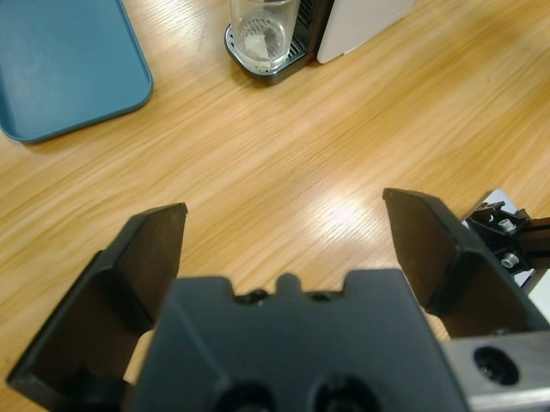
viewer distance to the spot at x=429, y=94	36 centimeters
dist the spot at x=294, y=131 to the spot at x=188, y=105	13 centimeters
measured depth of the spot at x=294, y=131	32 centimeters
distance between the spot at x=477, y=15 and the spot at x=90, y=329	62 centimeters
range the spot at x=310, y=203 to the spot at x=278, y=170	6 centimeters
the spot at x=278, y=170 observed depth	31 centimeters
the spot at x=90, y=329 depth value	7 centimeters
